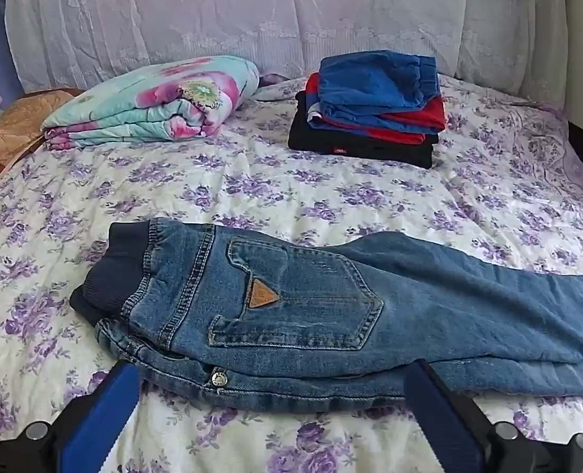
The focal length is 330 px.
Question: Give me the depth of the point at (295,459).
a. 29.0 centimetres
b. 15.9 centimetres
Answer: b. 15.9 centimetres

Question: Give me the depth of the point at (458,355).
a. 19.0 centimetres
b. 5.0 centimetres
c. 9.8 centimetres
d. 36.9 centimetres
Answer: a. 19.0 centimetres

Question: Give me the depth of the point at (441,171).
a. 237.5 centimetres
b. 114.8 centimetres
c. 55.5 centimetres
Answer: c. 55.5 centimetres

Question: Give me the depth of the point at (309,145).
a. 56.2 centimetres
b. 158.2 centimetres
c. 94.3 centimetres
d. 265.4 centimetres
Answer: a. 56.2 centimetres

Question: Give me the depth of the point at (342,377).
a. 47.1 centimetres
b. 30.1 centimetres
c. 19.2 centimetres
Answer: c. 19.2 centimetres

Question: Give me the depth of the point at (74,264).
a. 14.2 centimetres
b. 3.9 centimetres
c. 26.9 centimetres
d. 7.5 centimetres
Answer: c. 26.9 centimetres

